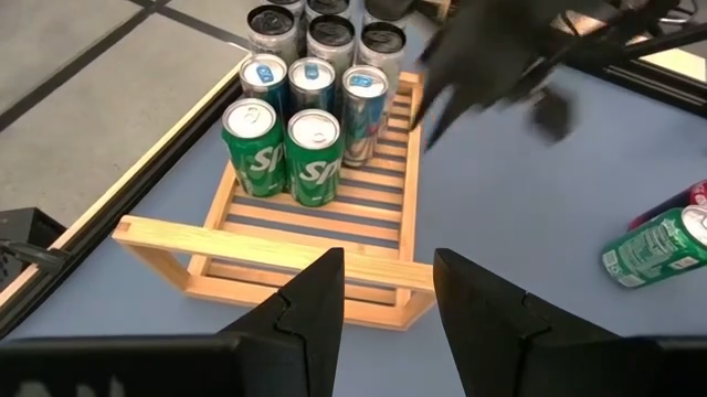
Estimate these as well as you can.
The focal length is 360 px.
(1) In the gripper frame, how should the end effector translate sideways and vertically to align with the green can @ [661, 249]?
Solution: right 32.6 cm, then down 12.9 cm
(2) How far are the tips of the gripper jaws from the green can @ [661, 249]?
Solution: approximately 43.3 cm
